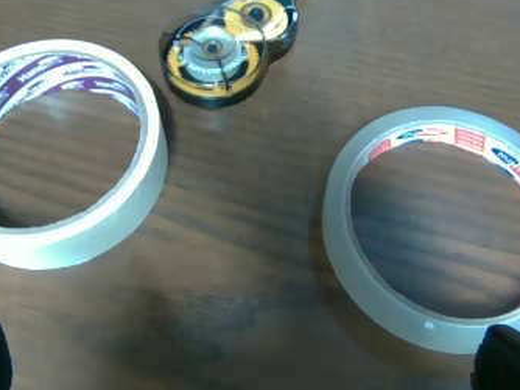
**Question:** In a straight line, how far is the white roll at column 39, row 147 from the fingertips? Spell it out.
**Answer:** Fifteen centimetres

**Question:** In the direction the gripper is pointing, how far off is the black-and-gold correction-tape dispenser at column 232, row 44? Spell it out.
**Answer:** Fifteen centimetres

